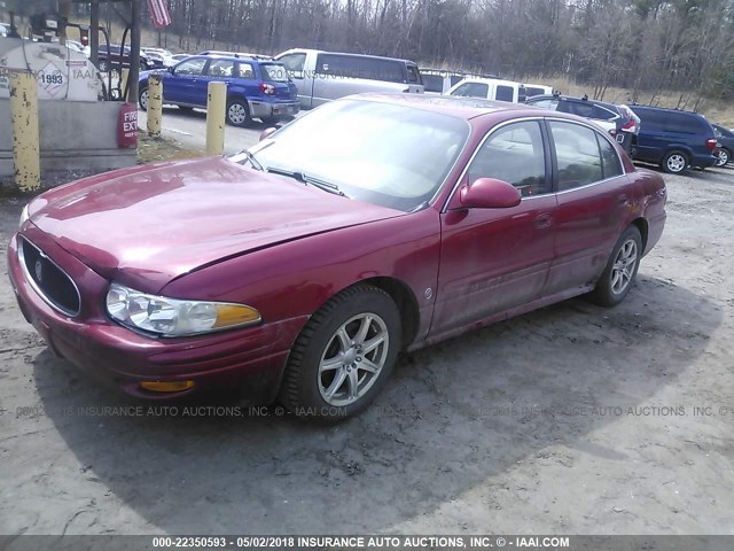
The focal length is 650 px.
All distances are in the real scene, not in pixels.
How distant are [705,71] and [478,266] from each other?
44.5 metres

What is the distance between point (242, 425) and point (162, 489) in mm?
587

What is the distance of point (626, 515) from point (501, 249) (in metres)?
1.64

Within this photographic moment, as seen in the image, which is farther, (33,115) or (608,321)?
(33,115)

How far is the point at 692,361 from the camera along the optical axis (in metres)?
4.70

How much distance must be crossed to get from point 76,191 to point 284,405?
1720 millimetres

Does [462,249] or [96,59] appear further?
[96,59]

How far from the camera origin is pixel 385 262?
128 inches

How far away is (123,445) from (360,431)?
113 cm

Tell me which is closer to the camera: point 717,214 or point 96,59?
point 96,59

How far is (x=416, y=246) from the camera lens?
11.2 feet

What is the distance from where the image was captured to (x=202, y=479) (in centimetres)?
280

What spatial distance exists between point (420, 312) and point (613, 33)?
46.2 meters

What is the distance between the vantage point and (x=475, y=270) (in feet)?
12.5

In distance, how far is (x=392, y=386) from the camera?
3.78 m

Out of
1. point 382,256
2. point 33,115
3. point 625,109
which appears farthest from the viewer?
point 625,109

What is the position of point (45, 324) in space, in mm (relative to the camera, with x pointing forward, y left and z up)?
(2949, 1452, -220)

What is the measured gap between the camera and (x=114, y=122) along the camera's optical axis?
7.98 meters

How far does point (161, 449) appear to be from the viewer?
2965mm

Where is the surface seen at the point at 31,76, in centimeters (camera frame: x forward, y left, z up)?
(650, 333, 198)

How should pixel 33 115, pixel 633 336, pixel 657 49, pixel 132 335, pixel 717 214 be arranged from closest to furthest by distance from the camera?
1. pixel 132 335
2. pixel 633 336
3. pixel 33 115
4. pixel 717 214
5. pixel 657 49

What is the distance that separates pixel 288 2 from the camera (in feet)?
153

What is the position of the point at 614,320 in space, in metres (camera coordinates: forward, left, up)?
(5.29, -2.00, -0.37)
